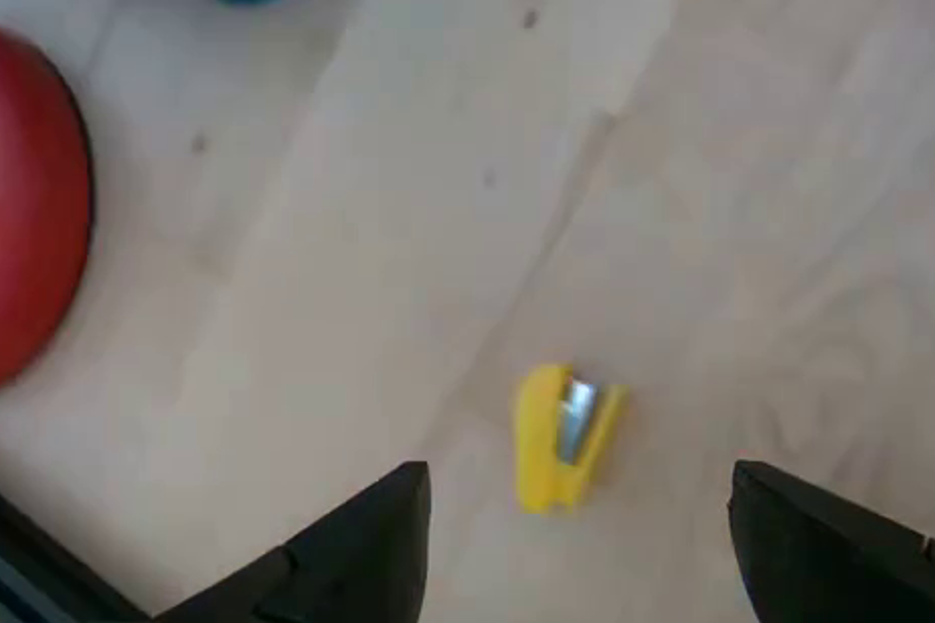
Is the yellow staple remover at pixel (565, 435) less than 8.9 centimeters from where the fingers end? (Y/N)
Y

